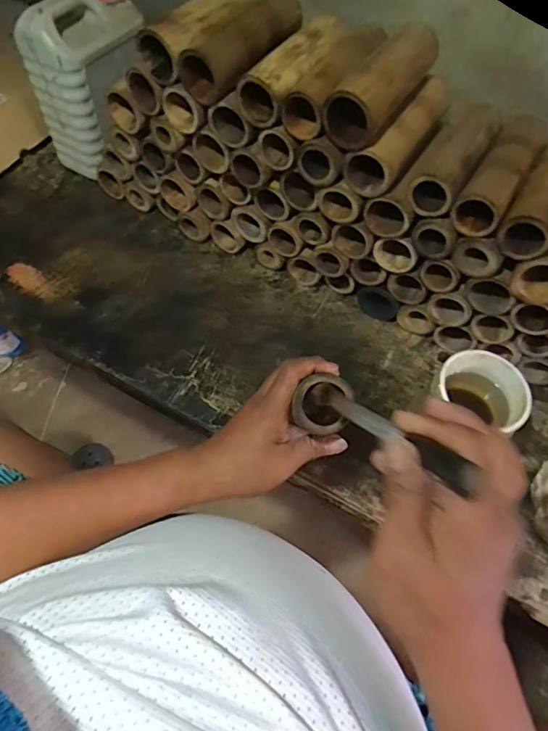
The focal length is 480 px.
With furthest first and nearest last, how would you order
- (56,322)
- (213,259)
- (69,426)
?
(69,426) > (213,259) > (56,322)

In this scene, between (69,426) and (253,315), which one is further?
(69,426)

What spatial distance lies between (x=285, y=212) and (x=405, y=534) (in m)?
0.49

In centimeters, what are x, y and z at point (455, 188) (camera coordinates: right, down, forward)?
(19.3, -18.8, 50.9)

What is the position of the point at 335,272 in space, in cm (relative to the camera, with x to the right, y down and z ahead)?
(8.5, -12.7, 65.4)

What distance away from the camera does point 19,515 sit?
0.35 metres

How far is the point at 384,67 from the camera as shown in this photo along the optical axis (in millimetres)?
472

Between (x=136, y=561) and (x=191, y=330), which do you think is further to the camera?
(x=191, y=330)

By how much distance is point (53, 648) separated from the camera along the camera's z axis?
0.26 m

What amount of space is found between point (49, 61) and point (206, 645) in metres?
0.74

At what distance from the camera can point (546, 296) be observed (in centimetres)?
52.4

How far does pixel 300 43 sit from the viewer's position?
0.53 metres

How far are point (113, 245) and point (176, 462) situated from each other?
0.45m

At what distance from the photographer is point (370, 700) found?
30.6 cm

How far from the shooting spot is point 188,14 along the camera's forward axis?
0.53m

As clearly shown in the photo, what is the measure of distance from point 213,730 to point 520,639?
0.86 m

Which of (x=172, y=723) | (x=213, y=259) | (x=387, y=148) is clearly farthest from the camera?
(x=213, y=259)

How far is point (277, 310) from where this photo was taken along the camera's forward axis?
2.261 ft

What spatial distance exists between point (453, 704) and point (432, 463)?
0.14 m

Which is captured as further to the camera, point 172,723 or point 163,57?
point 163,57

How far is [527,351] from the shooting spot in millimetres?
615

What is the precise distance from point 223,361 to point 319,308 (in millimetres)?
165

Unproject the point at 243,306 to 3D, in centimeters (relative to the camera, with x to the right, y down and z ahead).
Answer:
(-4.4, -8.5, 69.0)
